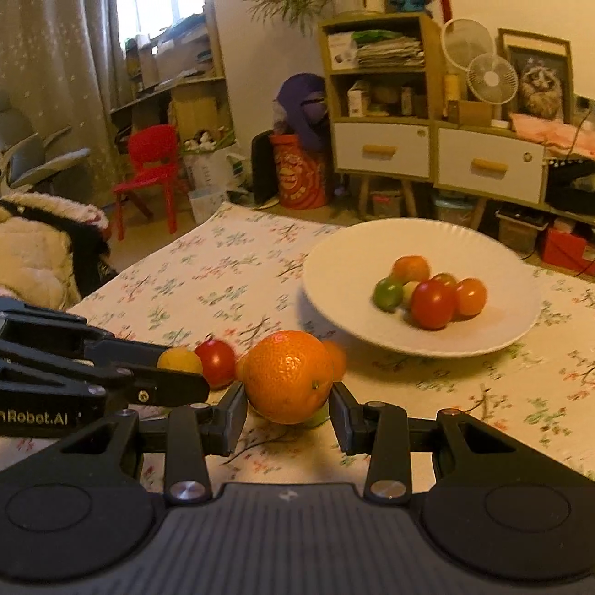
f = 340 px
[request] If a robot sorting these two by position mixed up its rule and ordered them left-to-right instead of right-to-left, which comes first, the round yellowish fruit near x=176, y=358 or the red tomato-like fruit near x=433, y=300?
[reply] The round yellowish fruit.
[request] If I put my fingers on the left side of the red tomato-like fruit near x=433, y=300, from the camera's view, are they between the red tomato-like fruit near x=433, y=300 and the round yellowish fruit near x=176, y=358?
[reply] Yes.
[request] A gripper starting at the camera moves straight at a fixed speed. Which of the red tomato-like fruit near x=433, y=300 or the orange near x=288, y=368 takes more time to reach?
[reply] The red tomato-like fruit.
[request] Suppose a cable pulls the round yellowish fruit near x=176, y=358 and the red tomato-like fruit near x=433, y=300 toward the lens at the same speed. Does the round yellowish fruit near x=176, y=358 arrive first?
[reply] Yes.
